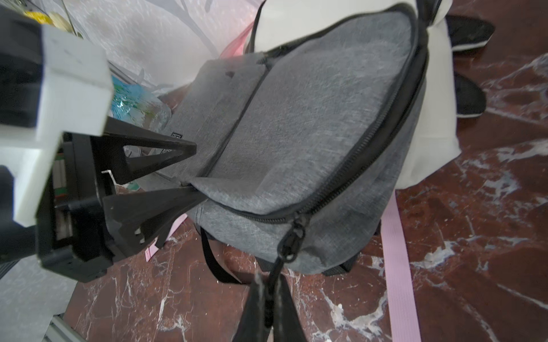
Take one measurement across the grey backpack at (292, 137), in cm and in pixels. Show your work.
True size ≈ 24.3 cm
Edge pixels: (234, 246), (359, 14)
Size in the image = √((359 - 234)² + (246 - 14)²) = 264 px
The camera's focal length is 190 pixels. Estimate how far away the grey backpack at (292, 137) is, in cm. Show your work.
Distance from the camera = focal length · true size / size in the image = 190 · 24.3 / 264 = 17.5 cm
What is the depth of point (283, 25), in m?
0.386
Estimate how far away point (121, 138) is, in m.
0.151
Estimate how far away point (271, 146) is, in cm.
19.2
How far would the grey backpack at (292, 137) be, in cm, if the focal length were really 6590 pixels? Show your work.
Distance from the camera = focal length · true size / size in the image = 6590 · 24.3 / 264 = 606.6 cm
